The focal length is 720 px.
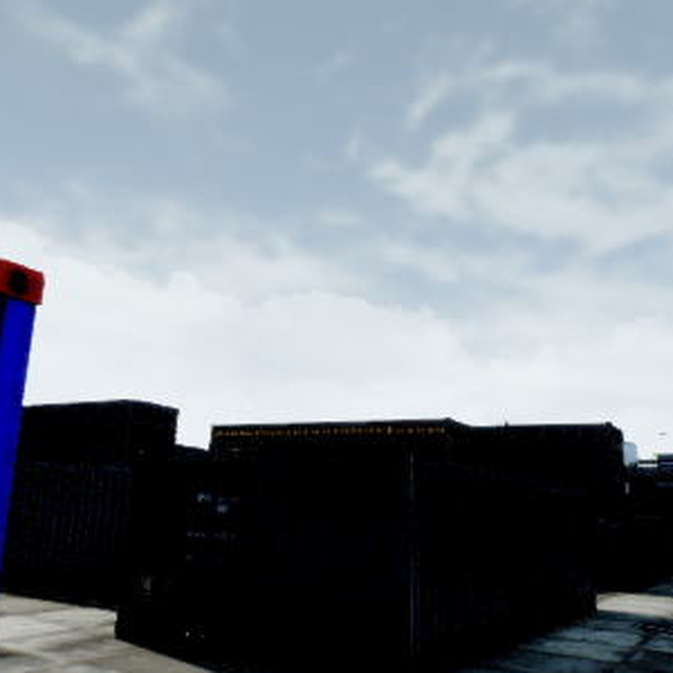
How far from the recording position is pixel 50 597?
16.0 meters

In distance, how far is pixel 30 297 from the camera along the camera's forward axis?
2.75 m

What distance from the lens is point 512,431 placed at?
101 feet

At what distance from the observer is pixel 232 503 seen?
1122cm

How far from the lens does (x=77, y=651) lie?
10467 mm

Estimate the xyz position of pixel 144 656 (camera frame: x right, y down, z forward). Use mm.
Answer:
(-2850, 4656, 10439)

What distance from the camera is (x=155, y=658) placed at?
10333mm

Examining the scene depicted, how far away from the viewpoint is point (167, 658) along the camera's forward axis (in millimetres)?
10375

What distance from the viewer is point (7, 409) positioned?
2634 mm

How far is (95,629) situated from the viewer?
12.4 metres
